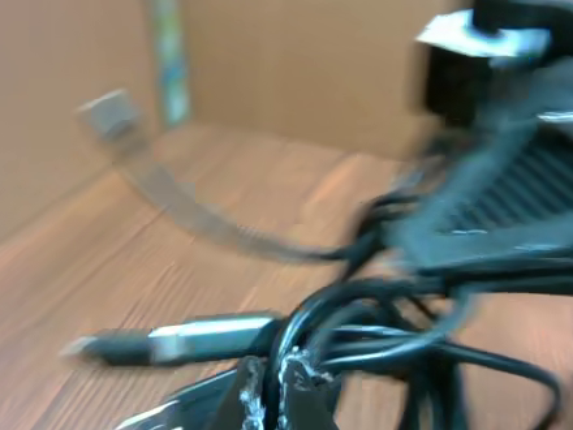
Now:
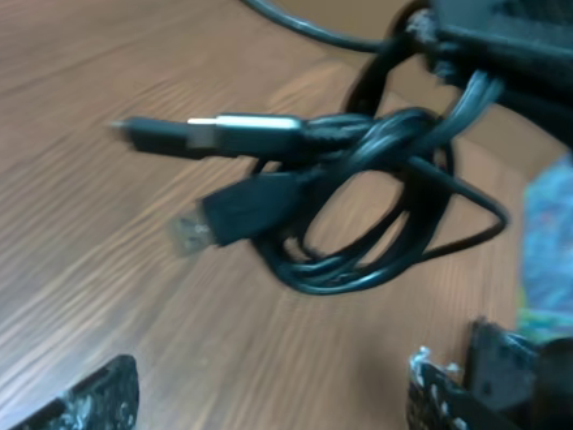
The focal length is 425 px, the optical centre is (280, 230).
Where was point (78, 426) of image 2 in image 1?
on the gripper
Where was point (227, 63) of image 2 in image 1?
[257, 192]
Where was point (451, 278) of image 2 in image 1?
[537, 332]
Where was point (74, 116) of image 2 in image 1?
[141, 285]
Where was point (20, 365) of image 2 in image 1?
out of view
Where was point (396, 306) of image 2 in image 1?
[486, 380]
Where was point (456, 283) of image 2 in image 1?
[544, 336]
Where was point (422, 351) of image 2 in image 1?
hidden
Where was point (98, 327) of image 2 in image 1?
out of view
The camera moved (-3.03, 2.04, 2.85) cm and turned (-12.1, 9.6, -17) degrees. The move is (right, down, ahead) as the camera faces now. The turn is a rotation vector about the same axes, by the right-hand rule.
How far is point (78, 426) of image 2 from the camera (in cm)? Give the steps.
Match in image 1: it moves with the camera, so can't triangulate
Depth: about 6.7 cm
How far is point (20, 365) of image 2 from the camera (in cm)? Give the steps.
Match in image 1: out of view, so can't triangulate
Depth: about 30.3 cm
